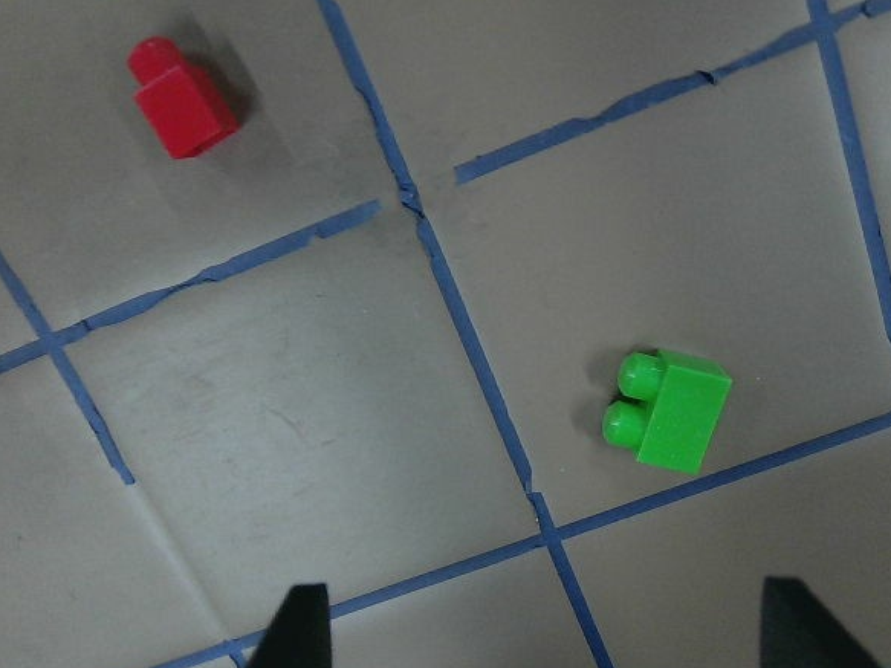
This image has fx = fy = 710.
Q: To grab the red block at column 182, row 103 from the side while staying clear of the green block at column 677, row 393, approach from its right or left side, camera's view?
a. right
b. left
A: b
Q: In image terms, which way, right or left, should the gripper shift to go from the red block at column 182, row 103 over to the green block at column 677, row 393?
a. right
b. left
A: a
